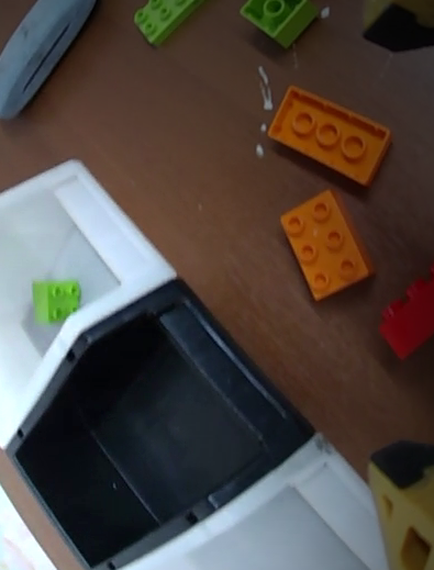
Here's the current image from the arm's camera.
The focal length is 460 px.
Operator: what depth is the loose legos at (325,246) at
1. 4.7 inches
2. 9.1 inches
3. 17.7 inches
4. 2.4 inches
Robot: 2.
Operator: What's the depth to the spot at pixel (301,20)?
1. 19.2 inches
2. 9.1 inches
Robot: 2.
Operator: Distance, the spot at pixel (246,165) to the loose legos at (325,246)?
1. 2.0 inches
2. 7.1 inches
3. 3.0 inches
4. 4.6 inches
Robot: 3.
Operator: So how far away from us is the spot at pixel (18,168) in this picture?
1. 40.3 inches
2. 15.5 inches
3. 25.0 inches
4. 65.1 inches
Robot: 2.
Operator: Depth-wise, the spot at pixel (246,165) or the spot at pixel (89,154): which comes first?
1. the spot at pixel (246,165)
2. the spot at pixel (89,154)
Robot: 1.
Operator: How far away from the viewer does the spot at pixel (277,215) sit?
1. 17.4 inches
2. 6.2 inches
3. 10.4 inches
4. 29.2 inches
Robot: 3.
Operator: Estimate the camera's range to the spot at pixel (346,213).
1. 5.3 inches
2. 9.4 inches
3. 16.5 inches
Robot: 2.
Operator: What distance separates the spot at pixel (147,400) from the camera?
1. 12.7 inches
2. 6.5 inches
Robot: 1.
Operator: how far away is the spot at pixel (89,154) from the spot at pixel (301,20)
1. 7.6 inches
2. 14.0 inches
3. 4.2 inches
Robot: 1.
